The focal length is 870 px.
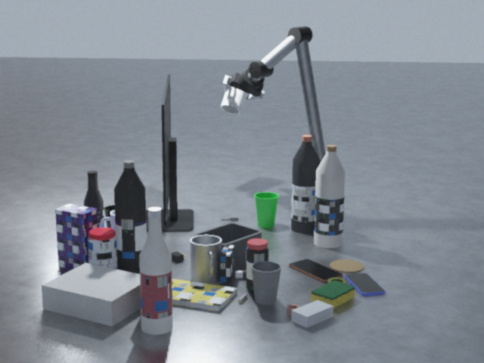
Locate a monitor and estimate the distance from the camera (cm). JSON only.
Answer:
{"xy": [175, 215], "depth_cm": 288.0}

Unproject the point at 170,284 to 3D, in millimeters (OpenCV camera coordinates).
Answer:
(-169, 245, 2070)

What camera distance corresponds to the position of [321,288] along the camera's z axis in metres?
2.279

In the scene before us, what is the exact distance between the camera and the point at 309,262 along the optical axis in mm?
2525

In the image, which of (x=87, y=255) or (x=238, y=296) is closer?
(x=238, y=296)

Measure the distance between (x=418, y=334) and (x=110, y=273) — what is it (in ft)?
2.624

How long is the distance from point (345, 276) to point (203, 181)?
109.5 centimetres

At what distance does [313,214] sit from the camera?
279.3 cm

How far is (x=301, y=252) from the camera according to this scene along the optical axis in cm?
263.5

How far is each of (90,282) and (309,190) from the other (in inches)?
33.21

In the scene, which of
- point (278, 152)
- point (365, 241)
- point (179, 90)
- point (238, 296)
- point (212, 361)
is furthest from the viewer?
point (179, 90)

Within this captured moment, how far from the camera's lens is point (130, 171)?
7.938 feet

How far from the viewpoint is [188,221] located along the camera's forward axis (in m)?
2.886

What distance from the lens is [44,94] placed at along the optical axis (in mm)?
5290

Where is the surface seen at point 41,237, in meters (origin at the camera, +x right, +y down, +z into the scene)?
(-0.633, 0.175, 2.752)

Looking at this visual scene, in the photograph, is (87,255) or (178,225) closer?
(87,255)

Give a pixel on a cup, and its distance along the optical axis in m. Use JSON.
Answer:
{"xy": [265, 281], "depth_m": 2.226}

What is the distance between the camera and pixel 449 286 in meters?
2.382

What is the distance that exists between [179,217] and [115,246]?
514 millimetres
